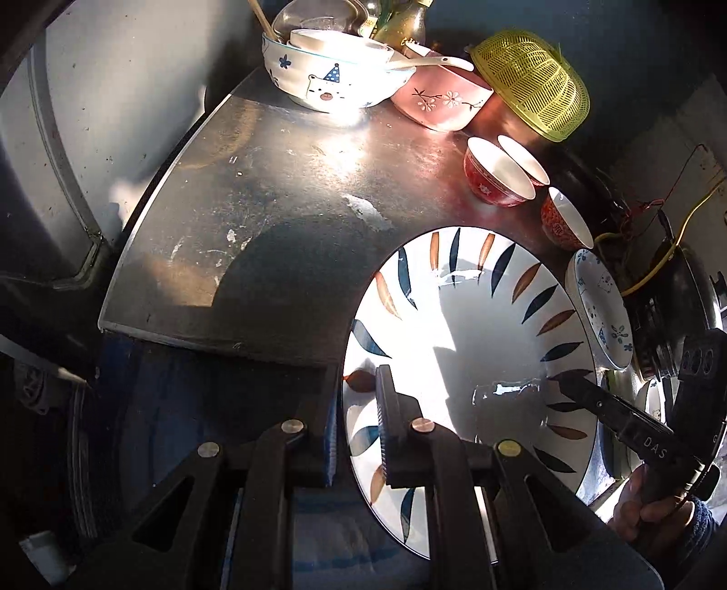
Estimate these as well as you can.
<question>Which one's further back, the table at 272,217 or the leaf plate at 473,336?</question>
<answer>The table.</answer>
<question>Which one's further back, pixel 322,263 or pixel 535,126?</question>
<answer>Pixel 535,126.</answer>
<question>Which one's further back, pixel 166,228 or pixel 560,242?</question>
<answer>Pixel 560,242.</answer>
